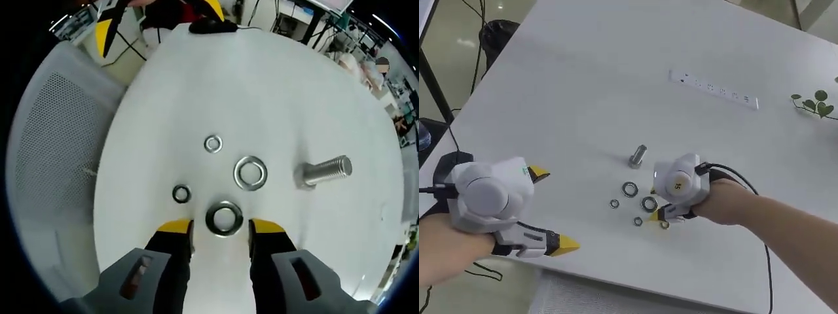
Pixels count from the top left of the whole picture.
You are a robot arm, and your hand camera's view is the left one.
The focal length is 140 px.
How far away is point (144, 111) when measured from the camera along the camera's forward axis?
0.492 ft

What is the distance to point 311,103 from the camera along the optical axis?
0.539 ft

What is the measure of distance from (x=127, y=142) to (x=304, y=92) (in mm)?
263

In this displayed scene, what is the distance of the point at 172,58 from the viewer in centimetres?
17.8

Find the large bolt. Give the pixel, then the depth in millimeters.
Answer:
(322, 171), 97 millimeters

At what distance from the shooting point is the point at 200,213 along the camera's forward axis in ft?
0.406

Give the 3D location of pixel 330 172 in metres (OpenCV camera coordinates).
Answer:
(0.098, 0.011, 0.087)

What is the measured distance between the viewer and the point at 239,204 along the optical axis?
0.127 m

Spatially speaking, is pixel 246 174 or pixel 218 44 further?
pixel 218 44

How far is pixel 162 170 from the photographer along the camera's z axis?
133 millimetres

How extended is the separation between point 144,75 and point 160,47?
9.2 cm

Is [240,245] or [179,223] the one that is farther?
[240,245]

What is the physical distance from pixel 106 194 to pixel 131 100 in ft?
0.416

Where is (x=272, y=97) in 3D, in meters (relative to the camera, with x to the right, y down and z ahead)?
(0.077, -0.083, 0.160)

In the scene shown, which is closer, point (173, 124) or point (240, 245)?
point (240, 245)

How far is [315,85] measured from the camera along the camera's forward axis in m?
0.178

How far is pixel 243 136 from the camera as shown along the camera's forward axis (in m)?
0.144

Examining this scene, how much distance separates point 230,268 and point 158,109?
197 millimetres
